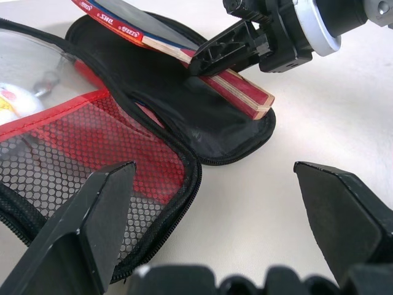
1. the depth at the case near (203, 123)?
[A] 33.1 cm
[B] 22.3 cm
B
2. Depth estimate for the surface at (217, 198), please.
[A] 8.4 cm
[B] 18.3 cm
B
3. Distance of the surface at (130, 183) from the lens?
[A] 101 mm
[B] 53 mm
A
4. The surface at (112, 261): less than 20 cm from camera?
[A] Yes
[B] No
A
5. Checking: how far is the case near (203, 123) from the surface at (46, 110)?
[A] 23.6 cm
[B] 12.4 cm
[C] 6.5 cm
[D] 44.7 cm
B
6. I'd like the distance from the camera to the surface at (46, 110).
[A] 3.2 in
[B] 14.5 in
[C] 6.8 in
C
